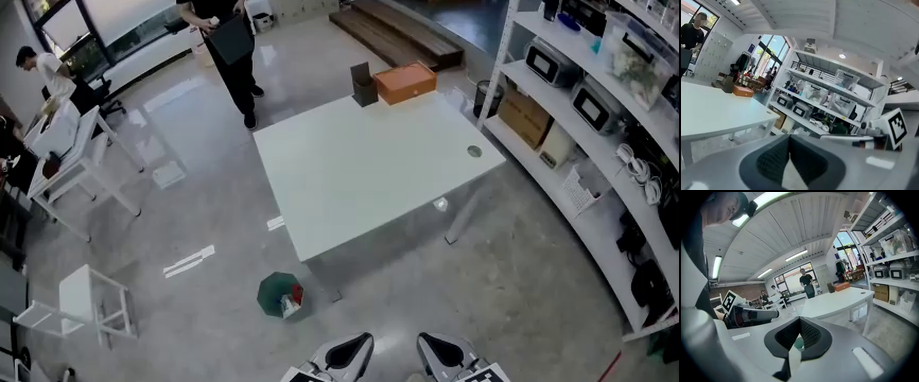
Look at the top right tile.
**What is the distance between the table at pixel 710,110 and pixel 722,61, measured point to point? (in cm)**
About 350.3 centimeters apart.

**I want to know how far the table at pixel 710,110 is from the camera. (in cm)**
I'd say 33.0 centimeters.

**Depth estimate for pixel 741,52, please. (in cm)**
That's 330.6 centimeters.

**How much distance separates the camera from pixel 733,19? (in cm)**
I'd estimate 218.8 centimeters.

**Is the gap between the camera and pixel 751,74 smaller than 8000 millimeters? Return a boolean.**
true

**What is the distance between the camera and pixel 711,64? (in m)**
That's 2.060 meters.

